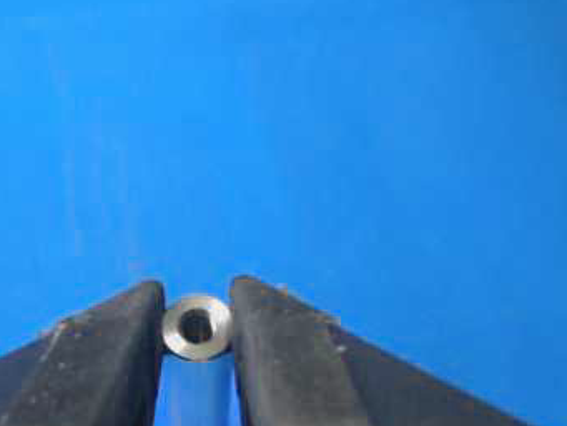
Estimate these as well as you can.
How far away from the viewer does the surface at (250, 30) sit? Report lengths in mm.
337 millimetres
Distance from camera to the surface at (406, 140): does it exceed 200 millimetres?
Yes
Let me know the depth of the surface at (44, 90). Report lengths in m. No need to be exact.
0.32 metres
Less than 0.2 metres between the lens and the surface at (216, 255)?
No
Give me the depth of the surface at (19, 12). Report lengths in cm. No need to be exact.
33 centimetres
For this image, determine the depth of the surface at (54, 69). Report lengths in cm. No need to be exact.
32 centimetres
